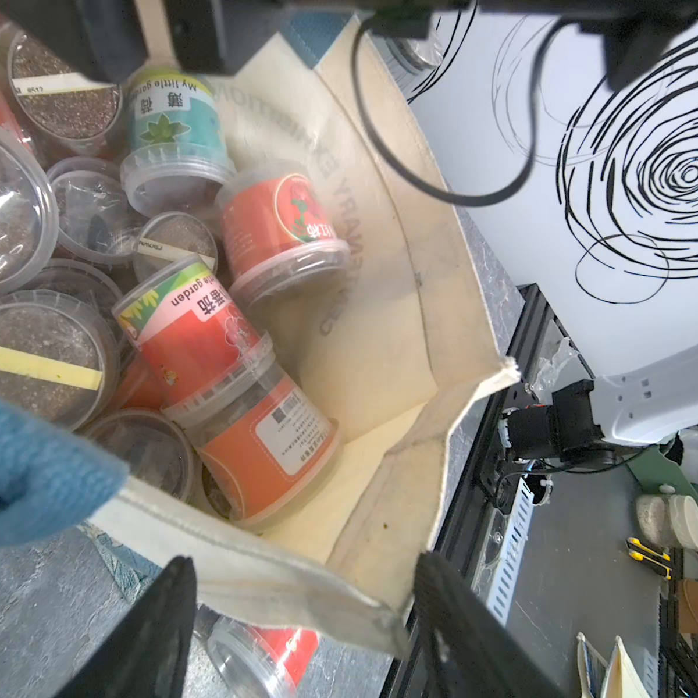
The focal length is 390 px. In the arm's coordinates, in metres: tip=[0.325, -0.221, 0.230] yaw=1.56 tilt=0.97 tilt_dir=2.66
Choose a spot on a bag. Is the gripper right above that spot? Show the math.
Bag: at (387, 350)
Going straight down, the gripper lands at: (305, 574)
Gap right in the picture ≈ 0.098 m
Gap up in the picture ≈ 0.094 m
Picture right, in the arm's axes = (cos(yaw), sin(yaw)) = (cos(1.56), sin(1.56)) = (0.011, 1.000)
Picture up, in the arm's axes = (-sin(yaw), cos(yaw)) = (-1.000, 0.011)
Move = gap right · picture right + gap up · picture up = 0.098 · (0.011, 1.000) + 0.094 · (-1.000, 0.011) = (-0.093, 0.099) m
Target = tip + move = (0.325, -0.221) + (-0.093, 0.099) = (0.232, -0.122) m
Length of the move = √((-0.093)² + 0.099²) = 0.136 m
Lined up (within 0.02 m)? 0.136 ≥ 0.02, so no
